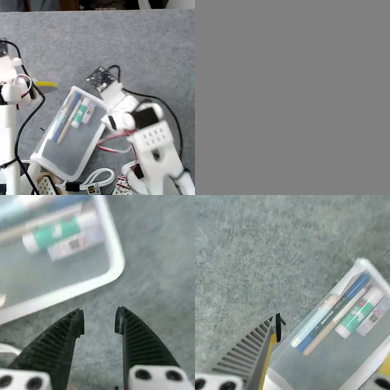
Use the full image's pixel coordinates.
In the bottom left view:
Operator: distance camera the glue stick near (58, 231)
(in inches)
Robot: I'd say 8.1 inches.
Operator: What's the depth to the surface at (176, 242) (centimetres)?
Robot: Looks like 22.2 centimetres.
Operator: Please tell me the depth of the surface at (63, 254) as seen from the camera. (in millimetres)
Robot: Maybe 208 millimetres.
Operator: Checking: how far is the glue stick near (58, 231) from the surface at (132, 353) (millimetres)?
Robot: About 162 millimetres apart.
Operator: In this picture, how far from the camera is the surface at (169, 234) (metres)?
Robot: 0.220 metres or so.
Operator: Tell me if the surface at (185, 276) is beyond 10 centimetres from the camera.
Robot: Yes
